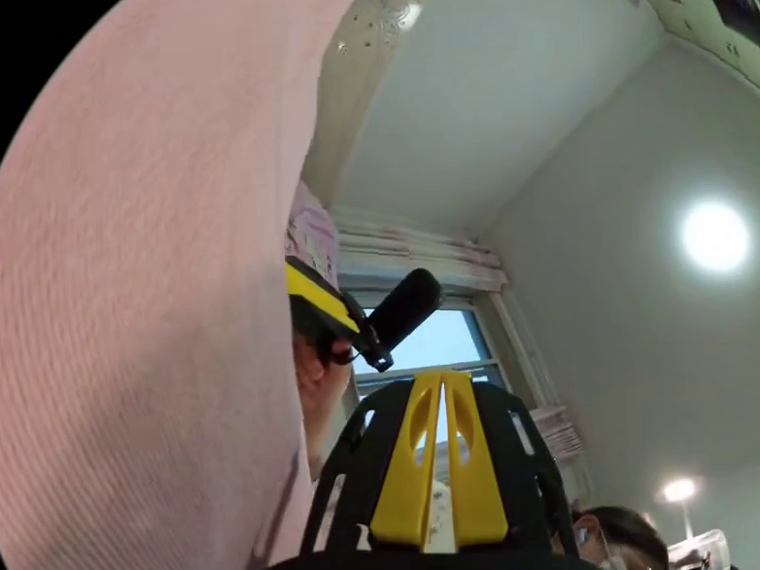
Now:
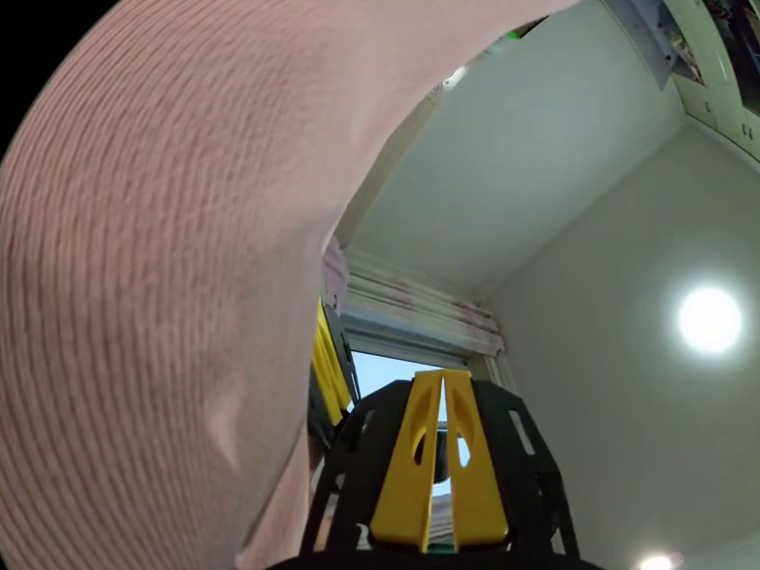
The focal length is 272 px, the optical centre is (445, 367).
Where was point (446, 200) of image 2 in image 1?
[425, 140]
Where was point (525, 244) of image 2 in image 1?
[516, 173]
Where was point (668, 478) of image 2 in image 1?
[684, 403]
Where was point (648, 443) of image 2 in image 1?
[663, 367]
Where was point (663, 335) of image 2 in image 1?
[668, 256]
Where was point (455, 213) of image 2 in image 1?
[436, 151]
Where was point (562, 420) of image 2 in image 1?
[574, 349]
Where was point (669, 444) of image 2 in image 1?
[683, 368]
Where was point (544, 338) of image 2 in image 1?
[548, 267]
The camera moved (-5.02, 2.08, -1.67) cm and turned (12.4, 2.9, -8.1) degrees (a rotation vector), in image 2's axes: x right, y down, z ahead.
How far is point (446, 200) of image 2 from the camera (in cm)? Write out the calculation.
Same point in image 1: (425, 140)
Lens distortion: too large to triangulate
Estimated depth ≈ 278.4 cm
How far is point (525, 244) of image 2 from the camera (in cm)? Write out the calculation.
Same point in image 1: (516, 173)
Lens distortion: too large to triangulate
Estimated depth ≈ 349.0 cm
